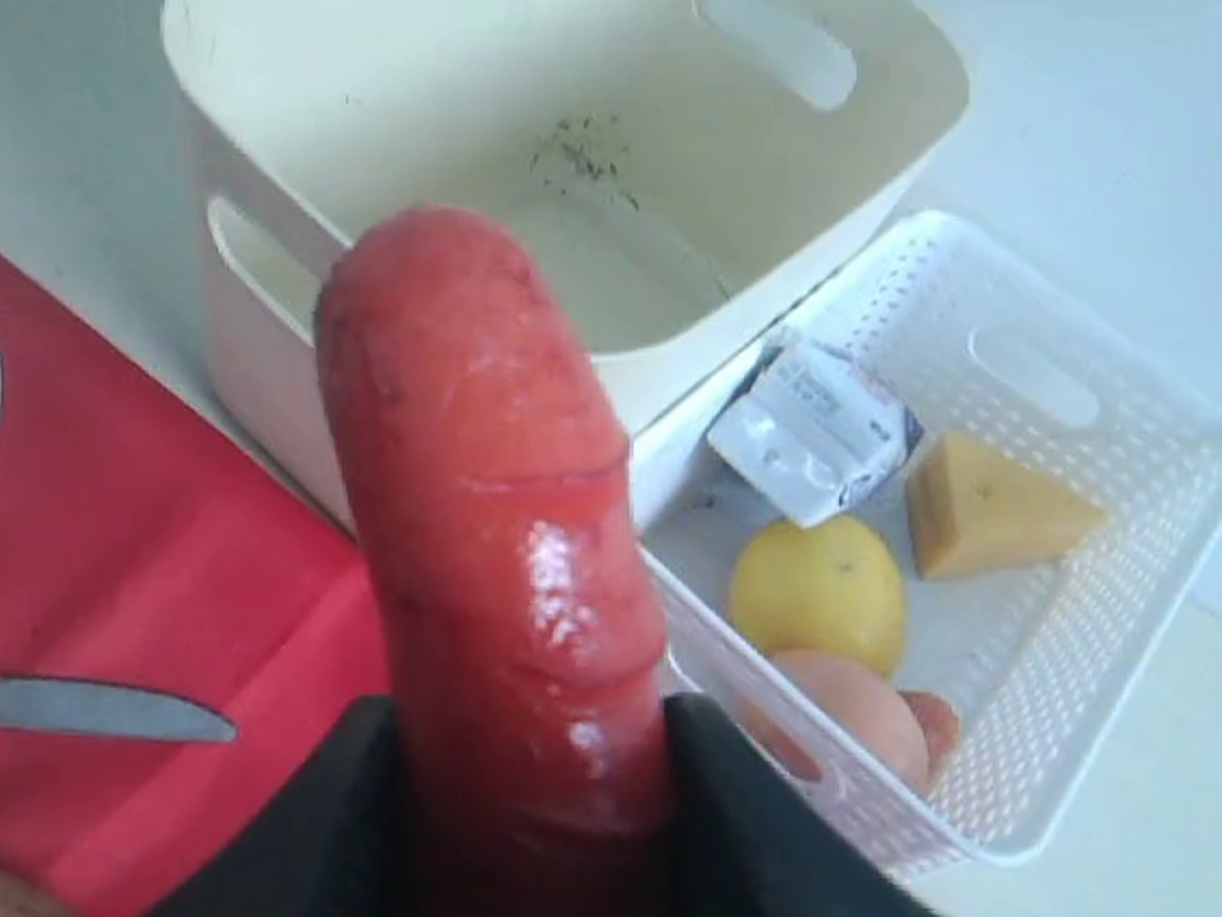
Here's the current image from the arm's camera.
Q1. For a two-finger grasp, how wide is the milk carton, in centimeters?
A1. 5.3 centimeters

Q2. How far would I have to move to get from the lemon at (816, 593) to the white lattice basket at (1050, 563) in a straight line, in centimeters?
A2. 15.2 centimeters

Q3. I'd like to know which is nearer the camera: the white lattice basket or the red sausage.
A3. the red sausage

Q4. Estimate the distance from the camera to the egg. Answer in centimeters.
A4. 30.8 centimeters

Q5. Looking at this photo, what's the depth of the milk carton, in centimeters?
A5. 33.9 centimeters

